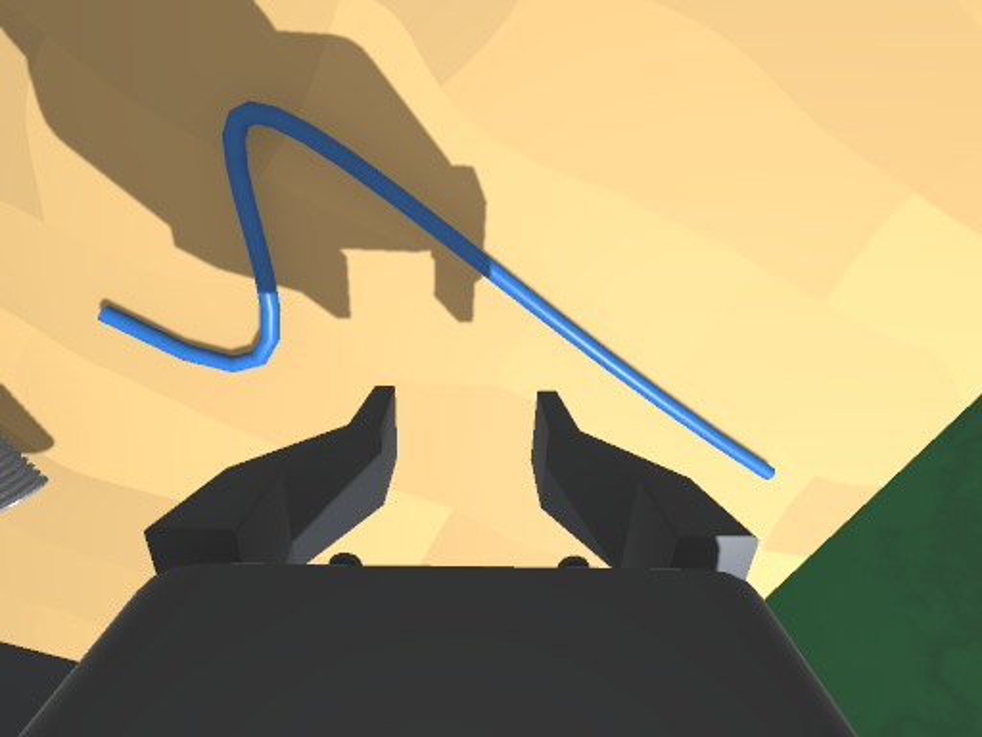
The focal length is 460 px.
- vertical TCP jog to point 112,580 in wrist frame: Down: 121mm
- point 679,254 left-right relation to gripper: Right
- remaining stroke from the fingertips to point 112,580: 62mm
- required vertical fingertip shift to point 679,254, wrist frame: Up: 40mm
